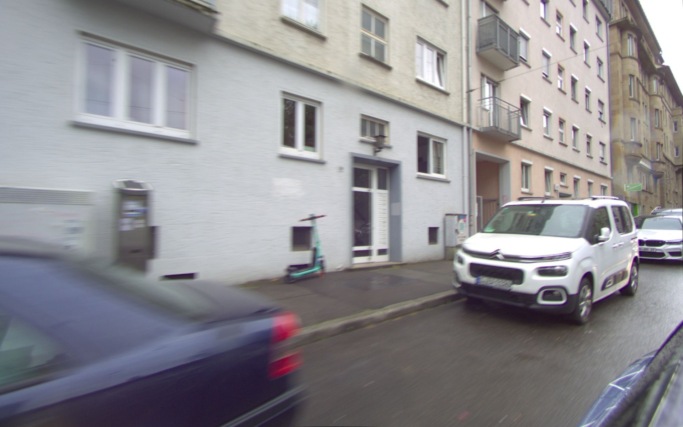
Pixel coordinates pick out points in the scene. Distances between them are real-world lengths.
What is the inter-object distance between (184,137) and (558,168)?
17574 millimetres

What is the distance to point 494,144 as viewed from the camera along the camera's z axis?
13.2 meters

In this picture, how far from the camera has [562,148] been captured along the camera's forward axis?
58.5 feet

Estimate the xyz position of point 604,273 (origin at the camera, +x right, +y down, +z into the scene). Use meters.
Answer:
(3.98, 0.92, 5.25)

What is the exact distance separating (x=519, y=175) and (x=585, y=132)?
9.59 meters

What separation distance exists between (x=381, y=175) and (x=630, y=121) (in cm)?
2796

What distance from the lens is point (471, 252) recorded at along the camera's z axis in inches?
215

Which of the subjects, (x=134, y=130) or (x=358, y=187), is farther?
(x=358, y=187)

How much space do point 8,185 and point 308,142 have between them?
5.48 metres

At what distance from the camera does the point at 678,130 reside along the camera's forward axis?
4677 cm

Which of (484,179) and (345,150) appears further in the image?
(484,179)

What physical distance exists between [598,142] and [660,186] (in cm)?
2276

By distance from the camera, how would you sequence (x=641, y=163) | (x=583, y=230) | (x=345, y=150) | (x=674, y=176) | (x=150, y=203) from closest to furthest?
(x=583, y=230) → (x=150, y=203) → (x=345, y=150) → (x=641, y=163) → (x=674, y=176)

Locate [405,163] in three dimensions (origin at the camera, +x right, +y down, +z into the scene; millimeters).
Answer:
(1891, -1224, 9736)

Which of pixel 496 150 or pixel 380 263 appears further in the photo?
pixel 496 150

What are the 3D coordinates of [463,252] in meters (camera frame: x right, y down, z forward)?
(2.02, 0.65, 5.63)

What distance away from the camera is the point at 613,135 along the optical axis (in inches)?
967

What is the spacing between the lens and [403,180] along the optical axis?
9.66 meters

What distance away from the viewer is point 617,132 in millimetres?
26850

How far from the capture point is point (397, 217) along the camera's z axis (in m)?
9.43

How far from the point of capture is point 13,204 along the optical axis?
13.5ft

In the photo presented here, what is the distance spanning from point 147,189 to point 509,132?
1178cm

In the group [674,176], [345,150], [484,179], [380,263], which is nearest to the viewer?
[345,150]
